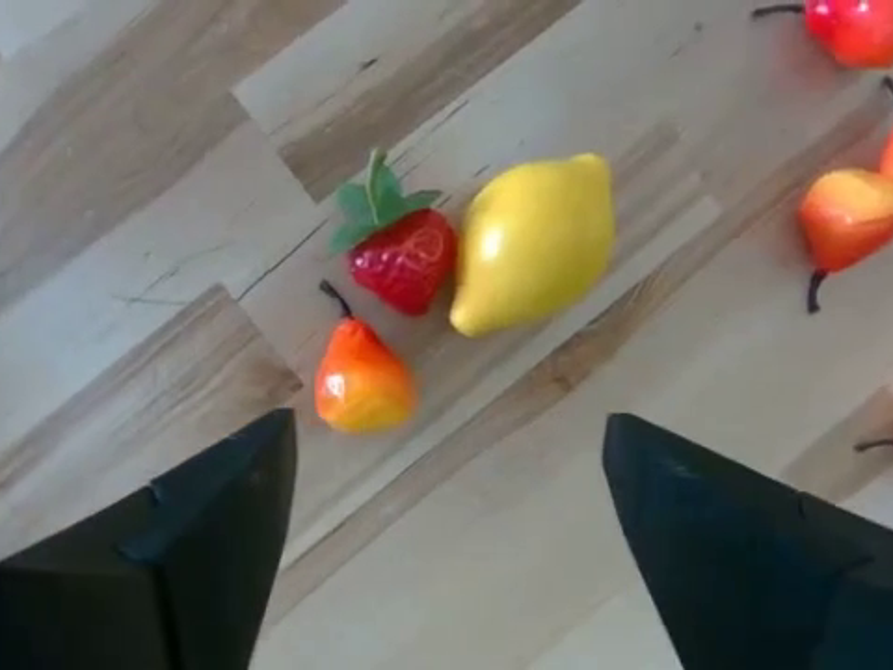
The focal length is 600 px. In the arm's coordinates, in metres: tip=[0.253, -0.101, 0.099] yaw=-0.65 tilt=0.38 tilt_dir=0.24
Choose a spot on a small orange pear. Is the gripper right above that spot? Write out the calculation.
Small orange pear: pixel (359, 378)
Spot straight below the gripper: (371, 391)
Offset right in the image ≈ -0.003 m
Offset up in the image ≈ 0.004 m
Image right, in the arm's axes = (cos(yaw), sin(yaw)) = (cos(-0.65), sin(-0.65)) = (0.796, -0.605)
Image up, in the arm's axes = (-sin(yaw), cos(yaw)) = (0.605, 0.796)
Move = offset right * image right + offset up * image up = -0.003 * (0.796, -0.605) + 0.004 * (0.605, 0.796) = (0.000, 0.005) m
New position = tip + move = (0.253, -0.101) + (0.000, 0.005) = (0.253, -0.096) m
Distance to move = sqrt(0.000^2 + 0.005^2) = 0.005 m
Lined up (within 0.02 m)? 0.005 < 0.02, so yes
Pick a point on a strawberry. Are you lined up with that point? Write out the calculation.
Strawberry: pixel (402, 252)
Spot straight below the gripper: (371, 391)
Offset right in the image ≈ 0.008 m
Offset up in the image ≈ 0.040 m
Image right, in the arm's axes = (cos(yaw), sin(yaw)) = (cos(-0.65), sin(-0.65)) = (0.796, -0.605)
Image up, in the arm's axes = (-sin(yaw), cos(yaw)) = (0.605, 0.796)
Move = offset right * image right + offset up * image up = 0.008 * (0.796, -0.605) + 0.040 * (0.605, 0.796) = (0.031, 0.027) m
New position = tip + move = (0.253, -0.101) + (0.031, 0.027) = (0.284, -0.074) m
Distance to move = sqrt(0.031^2 + 0.027^2) = 0.041 m
Lined up (within 0.02 m)? 0.041 >= 0.02, so no
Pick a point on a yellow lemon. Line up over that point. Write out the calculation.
Yellow lemon: pixel (534, 237)
Spot straight below the gripper: (371, 391)
Offset right in the image ≈ 0.042 m
Offset up in the image ≈ 0.044 m
Image right, in the arm's axes = (cos(yaw), sin(yaw)) = (cos(-0.65), sin(-0.65)) = (0.796, -0.605)
Image up, in the arm's axes = (-sin(yaw), cos(yaw)) = (0.605, 0.796)
Move = offset right * image right + offset up * image up = 0.042 * (0.796, -0.605) + 0.044 * (0.605, 0.796) = (0.060, 0.010) m
New position = tip + move = (0.253, -0.101) + (0.060, 0.010) = (0.313, -0.091) m
Distance to move = sqrt(0.060^2 + 0.010^2) = 0.061 m
Lined up to begin with (within 0.02 m)? 0.061 >= 0.02, so no
